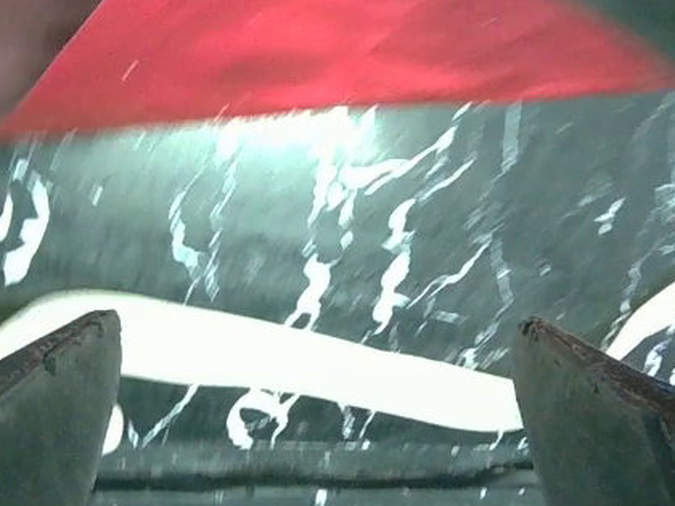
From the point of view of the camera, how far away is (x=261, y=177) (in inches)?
9.39

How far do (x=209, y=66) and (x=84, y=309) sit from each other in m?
0.094

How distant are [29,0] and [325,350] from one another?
6.52 inches

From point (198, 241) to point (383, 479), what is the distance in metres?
0.167

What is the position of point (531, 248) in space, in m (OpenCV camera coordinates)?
(0.082, -0.002, 0.296)

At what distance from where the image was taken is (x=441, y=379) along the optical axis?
1.031 feet

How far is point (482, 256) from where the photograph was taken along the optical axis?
289 millimetres

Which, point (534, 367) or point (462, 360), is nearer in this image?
point (534, 367)

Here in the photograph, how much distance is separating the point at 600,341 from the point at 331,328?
0.145 metres

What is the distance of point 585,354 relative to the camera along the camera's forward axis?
0.118 m

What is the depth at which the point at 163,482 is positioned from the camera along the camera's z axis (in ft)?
0.965

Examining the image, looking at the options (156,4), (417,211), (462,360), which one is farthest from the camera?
(462,360)

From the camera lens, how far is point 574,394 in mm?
114

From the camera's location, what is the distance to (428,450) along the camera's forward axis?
0.340m

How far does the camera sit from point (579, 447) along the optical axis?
0.368 ft

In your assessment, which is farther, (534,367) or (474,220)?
(474,220)

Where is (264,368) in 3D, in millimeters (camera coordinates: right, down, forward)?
(-29, 46, 277)

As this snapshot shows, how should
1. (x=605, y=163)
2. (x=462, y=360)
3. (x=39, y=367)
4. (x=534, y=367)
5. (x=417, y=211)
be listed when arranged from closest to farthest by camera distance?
(x=39, y=367)
(x=534, y=367)
(x=417, y=211)
(x=605, y=163)
(x=462, y=360)

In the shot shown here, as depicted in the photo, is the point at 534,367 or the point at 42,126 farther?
the point at 42,126

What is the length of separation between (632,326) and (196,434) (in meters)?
0.215

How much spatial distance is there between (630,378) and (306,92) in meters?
0.150

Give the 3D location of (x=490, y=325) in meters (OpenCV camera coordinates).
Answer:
(0.068, 0.032, 0.310)

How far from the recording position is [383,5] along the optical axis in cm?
21.1
